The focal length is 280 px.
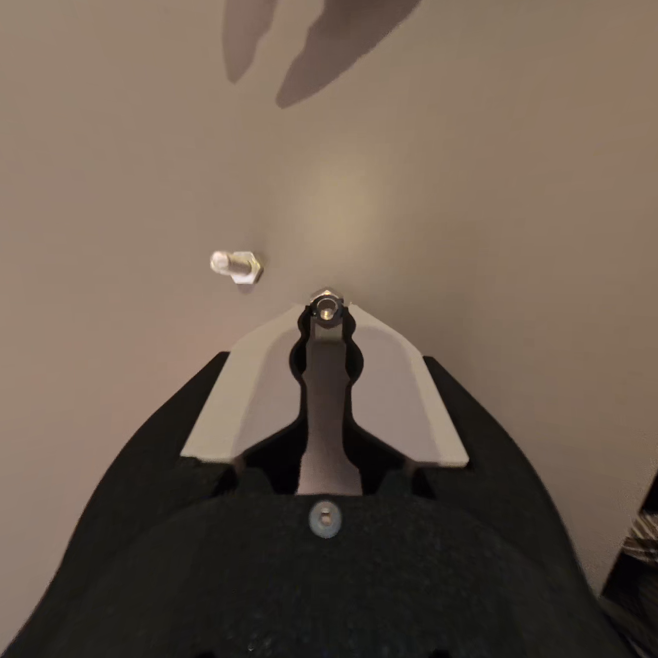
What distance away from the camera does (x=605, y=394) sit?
16.0cm

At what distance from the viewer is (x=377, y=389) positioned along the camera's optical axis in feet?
0.268

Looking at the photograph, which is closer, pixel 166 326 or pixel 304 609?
pixel 304 609

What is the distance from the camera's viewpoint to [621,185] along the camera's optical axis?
0.145 m

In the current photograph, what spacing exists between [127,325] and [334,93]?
6.75 inches

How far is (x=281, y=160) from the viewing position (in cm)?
14.8

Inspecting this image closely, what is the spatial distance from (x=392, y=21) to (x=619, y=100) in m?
0.121

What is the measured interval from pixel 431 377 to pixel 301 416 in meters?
0.043

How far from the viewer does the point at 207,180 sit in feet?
0.493

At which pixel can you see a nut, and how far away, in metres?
(326, 307), 0.145 metres

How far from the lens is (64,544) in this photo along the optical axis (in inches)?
7.09

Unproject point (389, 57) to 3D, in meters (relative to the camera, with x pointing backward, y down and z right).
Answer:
(-0.140, -0.138, 0.031)

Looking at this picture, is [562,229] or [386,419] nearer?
[386,419]

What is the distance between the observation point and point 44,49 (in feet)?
0.470

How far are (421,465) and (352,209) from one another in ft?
0.428

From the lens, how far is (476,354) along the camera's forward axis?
0.159 metres

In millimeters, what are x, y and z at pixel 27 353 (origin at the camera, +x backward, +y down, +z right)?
(-165, 14, -180)

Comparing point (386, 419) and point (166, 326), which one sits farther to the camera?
point (166, 326)
